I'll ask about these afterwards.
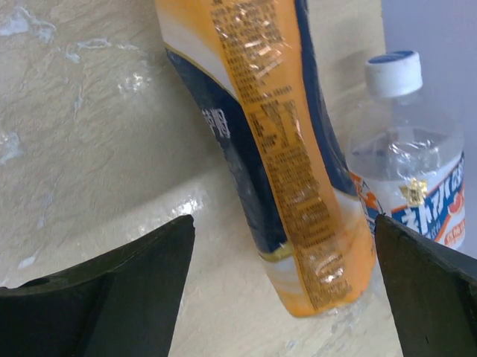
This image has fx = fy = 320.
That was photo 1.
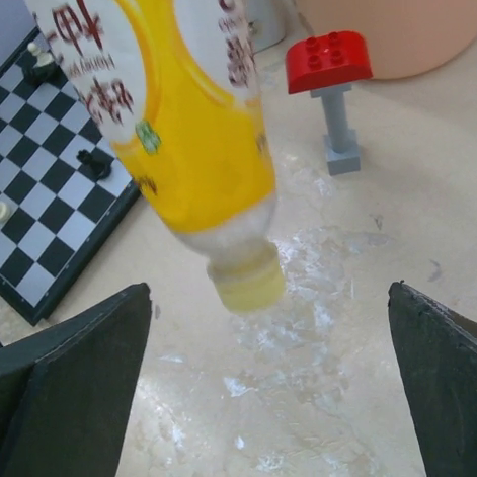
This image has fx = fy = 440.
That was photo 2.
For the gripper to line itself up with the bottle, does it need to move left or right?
Left.
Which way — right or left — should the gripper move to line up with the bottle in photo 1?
Right.
